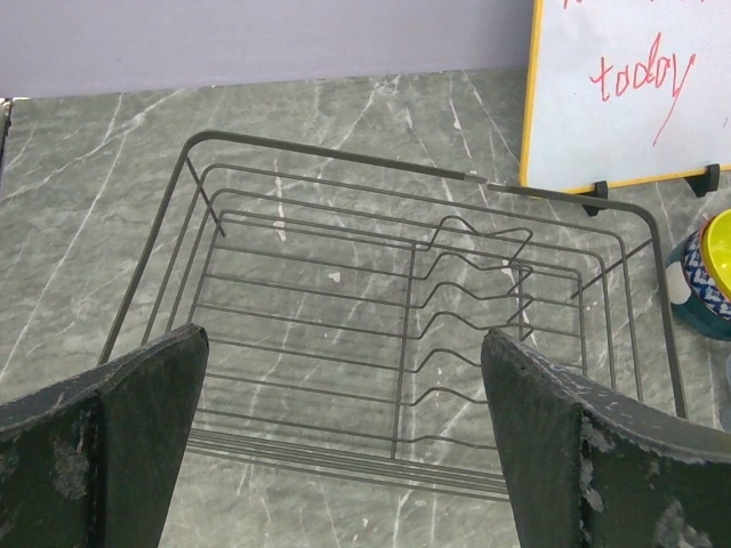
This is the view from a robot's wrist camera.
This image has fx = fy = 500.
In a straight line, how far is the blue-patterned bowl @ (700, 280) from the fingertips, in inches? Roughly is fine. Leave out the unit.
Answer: 17
